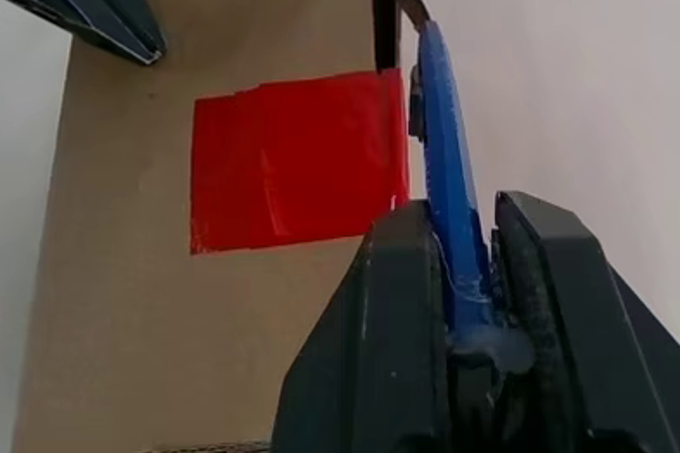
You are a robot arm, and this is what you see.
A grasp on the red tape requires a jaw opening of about 1.9 in.
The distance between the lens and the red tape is 6.2 in.
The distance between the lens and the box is 6.2 in.
